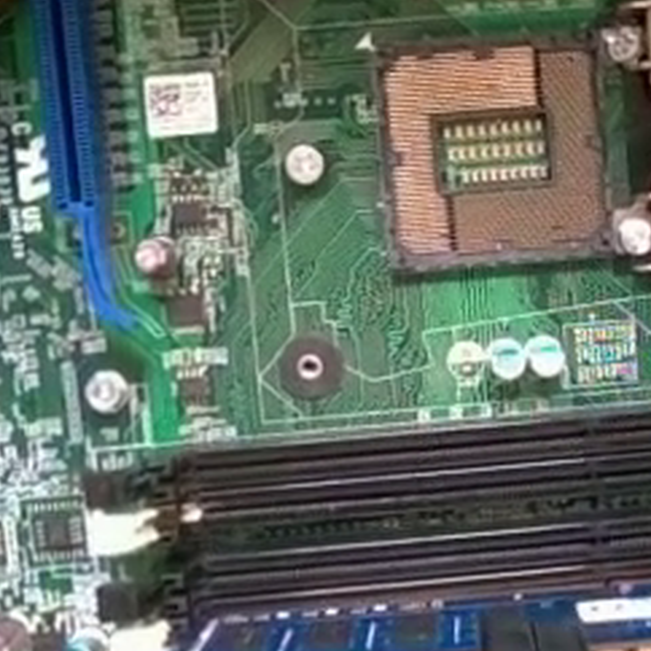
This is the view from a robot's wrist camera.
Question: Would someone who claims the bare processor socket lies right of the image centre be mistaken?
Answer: No

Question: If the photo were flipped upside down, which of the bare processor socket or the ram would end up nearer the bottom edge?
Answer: The bare processor socket

